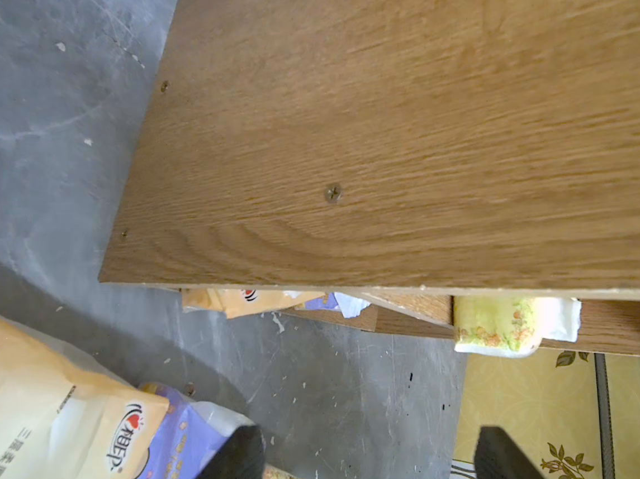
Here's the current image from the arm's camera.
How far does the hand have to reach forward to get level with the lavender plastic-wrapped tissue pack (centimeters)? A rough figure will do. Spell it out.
nine centimetres
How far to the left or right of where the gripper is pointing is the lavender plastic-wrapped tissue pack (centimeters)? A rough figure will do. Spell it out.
left ten centimetres
